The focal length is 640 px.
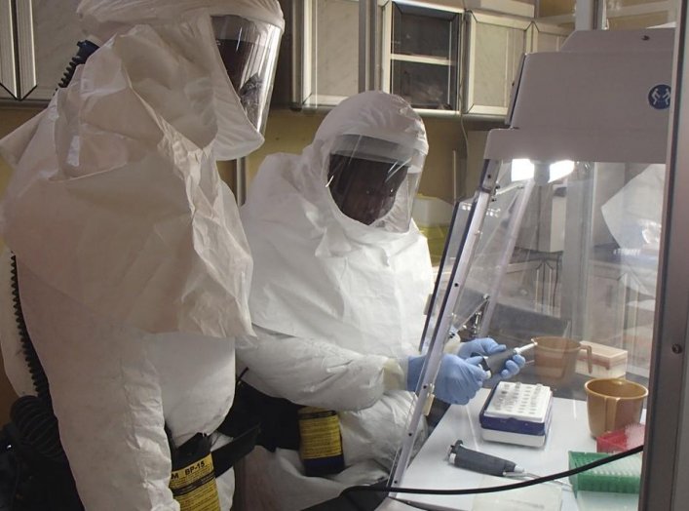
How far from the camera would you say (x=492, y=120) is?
125 inches

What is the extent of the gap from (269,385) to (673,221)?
3.45 ft

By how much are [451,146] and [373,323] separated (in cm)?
213

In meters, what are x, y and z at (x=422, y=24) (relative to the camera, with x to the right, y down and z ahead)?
(0.35, -1.02, 2.85)

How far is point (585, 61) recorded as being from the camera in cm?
88

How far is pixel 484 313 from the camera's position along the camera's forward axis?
5.06 ft

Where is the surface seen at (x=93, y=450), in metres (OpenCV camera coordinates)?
(-0.36, 0.28, 0.91)

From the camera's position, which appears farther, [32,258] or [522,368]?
[522,368]

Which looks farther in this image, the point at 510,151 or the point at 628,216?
the point at 628,216

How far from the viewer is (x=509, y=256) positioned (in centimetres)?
150

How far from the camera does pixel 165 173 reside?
0.90 metres

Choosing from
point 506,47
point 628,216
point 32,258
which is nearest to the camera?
point 32,258

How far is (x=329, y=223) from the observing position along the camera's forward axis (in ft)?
5.16

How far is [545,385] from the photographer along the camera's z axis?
4.51 ft

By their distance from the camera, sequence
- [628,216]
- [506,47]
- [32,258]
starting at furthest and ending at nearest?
1. [506,47]
2. [628,216]
3. [32,258]

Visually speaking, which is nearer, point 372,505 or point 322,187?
point 372,505

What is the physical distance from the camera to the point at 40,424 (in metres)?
1.04

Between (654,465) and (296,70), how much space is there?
2186 millimetres

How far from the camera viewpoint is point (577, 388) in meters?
1.33

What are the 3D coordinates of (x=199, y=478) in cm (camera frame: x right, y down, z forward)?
(-25, 38, 109)

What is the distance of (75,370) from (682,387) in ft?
2.50

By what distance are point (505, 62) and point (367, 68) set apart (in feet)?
4.30

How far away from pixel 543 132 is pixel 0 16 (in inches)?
68.2
